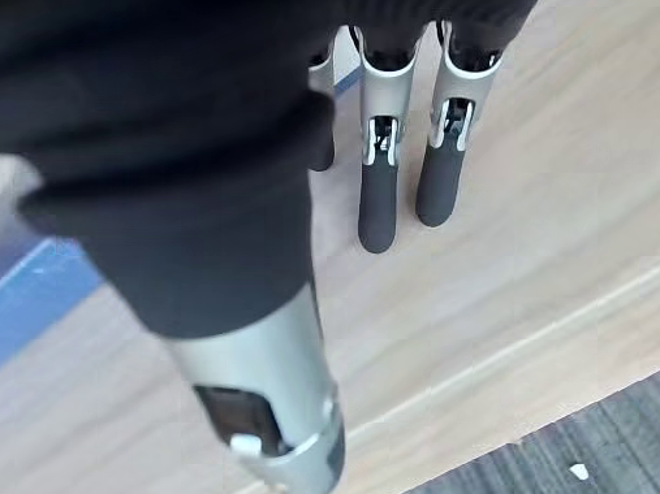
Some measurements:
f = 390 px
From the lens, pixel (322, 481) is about 8.2 centimetres away.
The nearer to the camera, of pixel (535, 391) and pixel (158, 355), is pixel (535, 391).
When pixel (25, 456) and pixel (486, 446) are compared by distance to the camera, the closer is pixel (486, 446).
